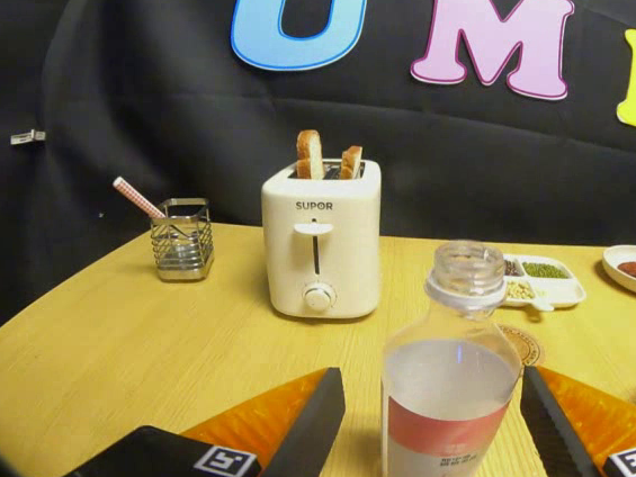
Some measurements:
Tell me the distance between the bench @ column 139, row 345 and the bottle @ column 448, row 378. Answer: About 348mm
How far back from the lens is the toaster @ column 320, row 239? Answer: About 372mm
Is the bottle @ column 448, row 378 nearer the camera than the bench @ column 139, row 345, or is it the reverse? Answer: The bottle
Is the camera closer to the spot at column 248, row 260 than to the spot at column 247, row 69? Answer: Yes
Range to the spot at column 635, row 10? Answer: About 485mm
